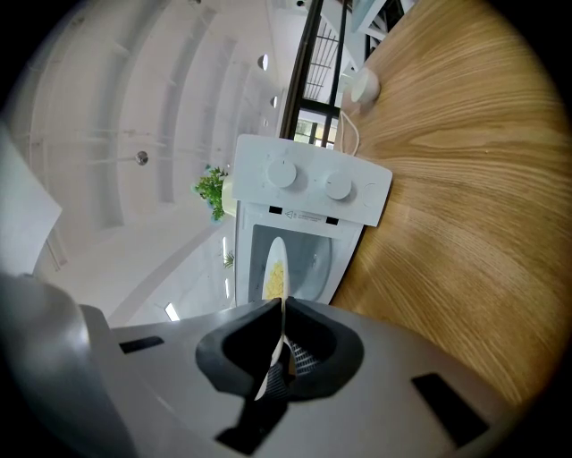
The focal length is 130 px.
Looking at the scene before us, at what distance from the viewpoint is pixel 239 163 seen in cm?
17.0

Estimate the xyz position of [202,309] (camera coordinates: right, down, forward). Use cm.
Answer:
(-245.7, 225.5, 330.4)

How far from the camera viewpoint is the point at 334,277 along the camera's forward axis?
0.929ft

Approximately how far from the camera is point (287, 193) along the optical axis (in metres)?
0.186

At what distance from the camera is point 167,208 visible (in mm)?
2303

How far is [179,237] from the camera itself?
1693mm

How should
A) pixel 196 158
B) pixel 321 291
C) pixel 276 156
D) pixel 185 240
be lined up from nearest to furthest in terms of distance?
pixel 276 156
pixel 321 291
pixel 185 240
pixel 196 158

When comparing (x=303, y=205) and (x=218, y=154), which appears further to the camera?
(x=218, y=154)

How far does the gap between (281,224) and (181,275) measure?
3.488m

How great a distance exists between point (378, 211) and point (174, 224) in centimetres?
269.7

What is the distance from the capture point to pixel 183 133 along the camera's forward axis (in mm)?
2318

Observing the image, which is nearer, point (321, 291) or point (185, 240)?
point (321, 291)

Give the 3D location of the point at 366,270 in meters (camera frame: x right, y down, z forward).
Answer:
(0.155, 0.072, 0.230)

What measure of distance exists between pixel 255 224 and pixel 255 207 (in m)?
0.030

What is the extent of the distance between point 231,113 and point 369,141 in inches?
162.34

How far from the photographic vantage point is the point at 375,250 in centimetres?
21.6

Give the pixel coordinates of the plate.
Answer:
[275, 269]

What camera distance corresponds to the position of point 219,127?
2.838m
